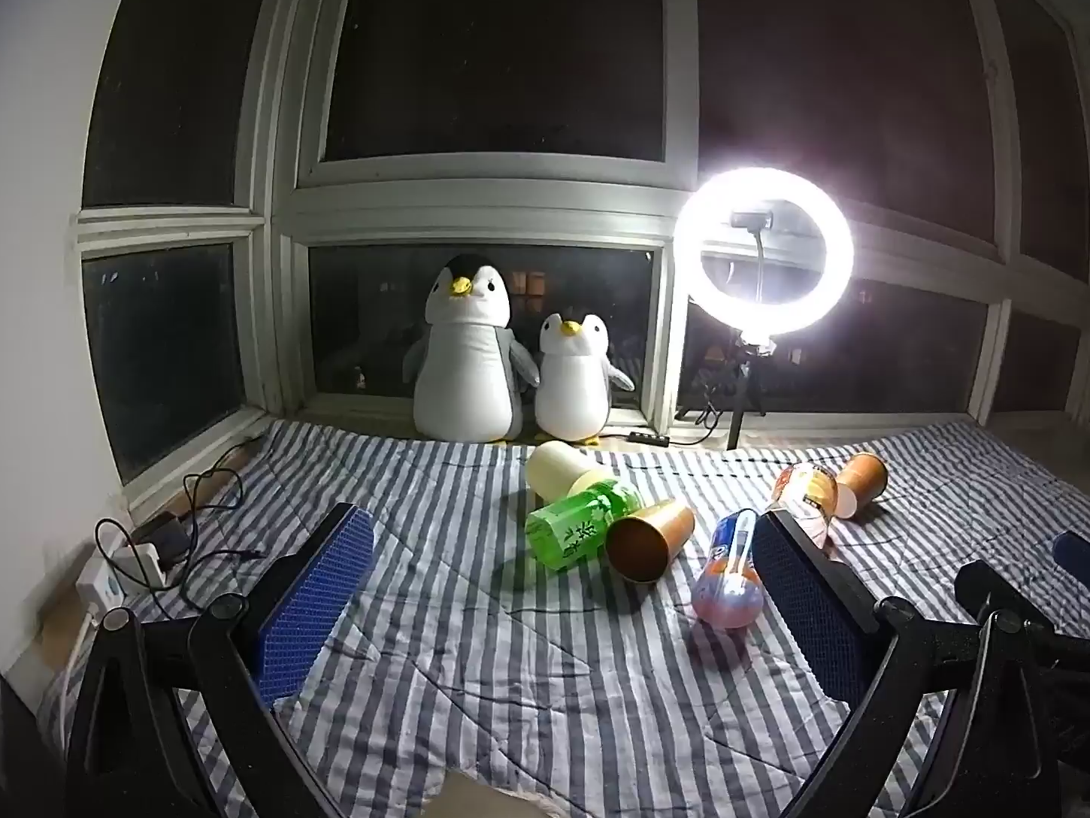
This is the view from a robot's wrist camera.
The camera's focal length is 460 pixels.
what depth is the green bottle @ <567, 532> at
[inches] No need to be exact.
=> Somewhere near 17 inches.
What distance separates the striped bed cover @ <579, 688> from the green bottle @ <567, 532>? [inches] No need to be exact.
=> I'd say 6 inches.
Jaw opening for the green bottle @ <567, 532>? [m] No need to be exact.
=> It's about 0.06 metres across.
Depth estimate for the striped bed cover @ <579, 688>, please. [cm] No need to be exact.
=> About 30 centimetres.
